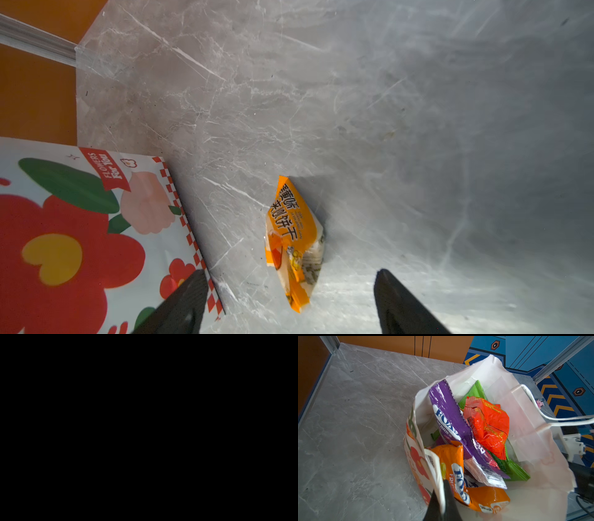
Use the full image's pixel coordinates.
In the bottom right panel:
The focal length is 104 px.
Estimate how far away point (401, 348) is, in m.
0.509
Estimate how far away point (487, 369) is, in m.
0.176
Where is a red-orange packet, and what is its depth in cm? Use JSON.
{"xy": [488, 422], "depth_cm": 15.5}
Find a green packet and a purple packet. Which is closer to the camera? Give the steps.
Green packet: at (474, 392), depth ≈ 19.5 cm
Purple packet: at (447, 412), depth ≈ 10.7 cm
Comparison: 10.7 < 19.5
Answer: purple packet
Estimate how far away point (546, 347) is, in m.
0.590
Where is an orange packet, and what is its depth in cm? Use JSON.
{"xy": [458, 472], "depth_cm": 10.1}
